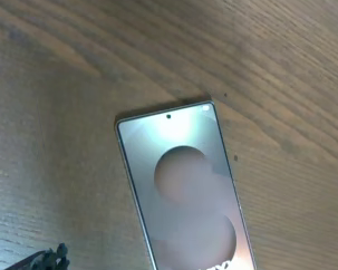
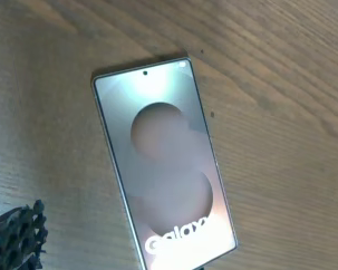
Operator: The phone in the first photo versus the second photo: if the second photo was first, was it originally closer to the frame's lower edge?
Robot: no
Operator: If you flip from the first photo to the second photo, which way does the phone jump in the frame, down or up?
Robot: up
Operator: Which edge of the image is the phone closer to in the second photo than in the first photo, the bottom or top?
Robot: top
